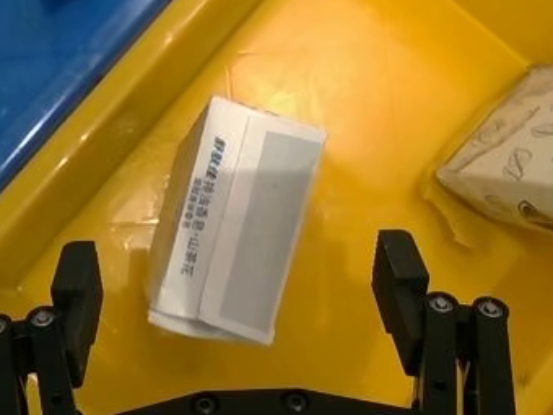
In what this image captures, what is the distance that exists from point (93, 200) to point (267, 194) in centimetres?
12.4

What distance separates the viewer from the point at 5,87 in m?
0.260

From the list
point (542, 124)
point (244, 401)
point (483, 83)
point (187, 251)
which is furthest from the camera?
point (483, 83)

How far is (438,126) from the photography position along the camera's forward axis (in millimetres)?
280

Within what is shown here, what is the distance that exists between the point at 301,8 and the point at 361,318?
13.4 centimetres

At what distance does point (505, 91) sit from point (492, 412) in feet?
0.583

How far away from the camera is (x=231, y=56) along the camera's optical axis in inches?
10.70

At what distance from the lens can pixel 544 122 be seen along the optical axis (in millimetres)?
240

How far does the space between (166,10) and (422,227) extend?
0.462ft

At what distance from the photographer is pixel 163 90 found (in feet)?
0.783

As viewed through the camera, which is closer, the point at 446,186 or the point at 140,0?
the point at 140,0

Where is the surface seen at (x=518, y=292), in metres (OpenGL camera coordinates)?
(0.093, -0.033, -0.260)

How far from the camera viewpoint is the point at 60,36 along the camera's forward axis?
26.3cm

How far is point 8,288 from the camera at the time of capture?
0.798 feet

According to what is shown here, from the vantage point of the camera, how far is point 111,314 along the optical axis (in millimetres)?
263

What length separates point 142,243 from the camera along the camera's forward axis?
265mm

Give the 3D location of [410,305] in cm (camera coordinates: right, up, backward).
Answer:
(3.2, -2.4, -16.1)

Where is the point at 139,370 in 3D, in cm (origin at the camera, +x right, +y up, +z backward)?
(-5.8, -6.8, -26.4)

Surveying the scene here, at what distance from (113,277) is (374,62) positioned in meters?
0.144

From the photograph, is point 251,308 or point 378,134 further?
point 378,134

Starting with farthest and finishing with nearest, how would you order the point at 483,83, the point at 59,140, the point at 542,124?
the point at 483,83, the point at 542,124, the point at 59,140

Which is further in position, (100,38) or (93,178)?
(93,178)

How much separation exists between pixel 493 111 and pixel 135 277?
0.165m
